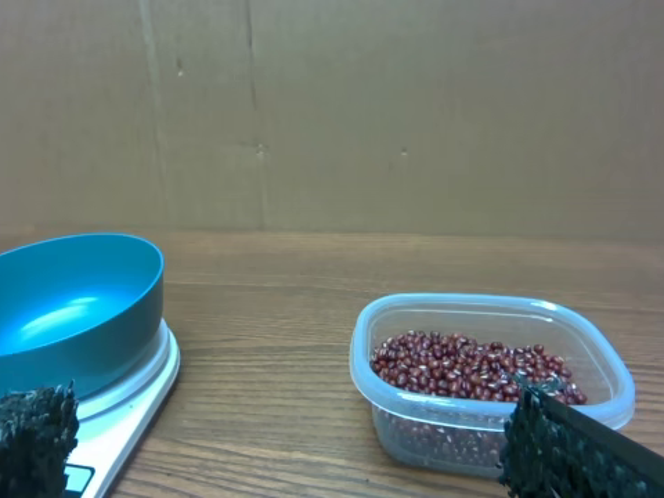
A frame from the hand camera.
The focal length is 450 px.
- If you cut the picture in two and binned the half with the part of the blue bowl seen at x=40, y=320, which half, left or right, did you bin?
A) left
B) right
- A) left
- Which direction of camera yaw, right or left, would take the blue bowl seen at x=40, y=320 farther from the middle of the image?
A) left
B) right
- B) right
